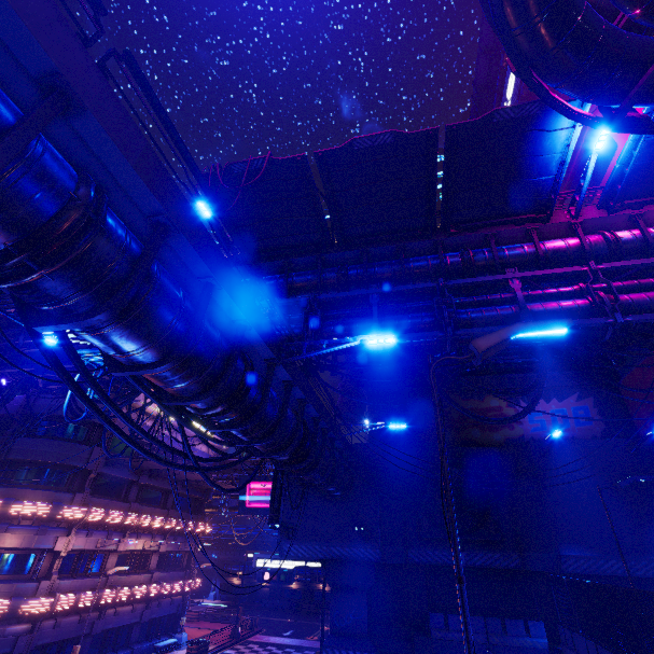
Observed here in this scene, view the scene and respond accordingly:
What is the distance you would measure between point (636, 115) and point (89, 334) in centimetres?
1274

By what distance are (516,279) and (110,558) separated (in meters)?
32.5

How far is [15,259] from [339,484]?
58.0 feet

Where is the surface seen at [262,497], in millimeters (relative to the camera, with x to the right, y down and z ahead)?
(-7601, 20049, 40700)

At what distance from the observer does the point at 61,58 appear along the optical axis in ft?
12.9

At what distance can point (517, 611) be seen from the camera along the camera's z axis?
58.1ft

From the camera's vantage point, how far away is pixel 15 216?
12.4 feet

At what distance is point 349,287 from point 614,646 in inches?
586

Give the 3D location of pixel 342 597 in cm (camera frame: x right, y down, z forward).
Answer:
(82, 1459, 1863)

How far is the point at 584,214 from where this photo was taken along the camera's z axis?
510 inches

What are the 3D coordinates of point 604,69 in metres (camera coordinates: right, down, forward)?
(6.21, -5.75, 7.65)

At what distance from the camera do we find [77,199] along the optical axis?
4251 mm

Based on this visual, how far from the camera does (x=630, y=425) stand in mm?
20948

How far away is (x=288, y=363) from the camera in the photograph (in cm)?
1050

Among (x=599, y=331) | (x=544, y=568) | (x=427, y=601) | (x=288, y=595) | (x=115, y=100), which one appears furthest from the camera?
(x=288, y=595)

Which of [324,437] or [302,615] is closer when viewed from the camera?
[324,437]

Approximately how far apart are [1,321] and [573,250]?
1069 inches

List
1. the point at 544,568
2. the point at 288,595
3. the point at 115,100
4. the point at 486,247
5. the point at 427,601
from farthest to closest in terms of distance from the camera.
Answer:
1. the point at 288,595
2. the point at 427,601
3. the point at 544,568
4. the point at 486,247
5. the point at 115,100

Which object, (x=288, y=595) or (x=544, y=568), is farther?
(x=288, y=595)

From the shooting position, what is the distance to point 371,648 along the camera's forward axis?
55.8 ft

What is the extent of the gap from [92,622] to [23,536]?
8.39 m

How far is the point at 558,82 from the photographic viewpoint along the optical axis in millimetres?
8048

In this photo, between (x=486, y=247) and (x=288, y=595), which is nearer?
(x=486, y=247)
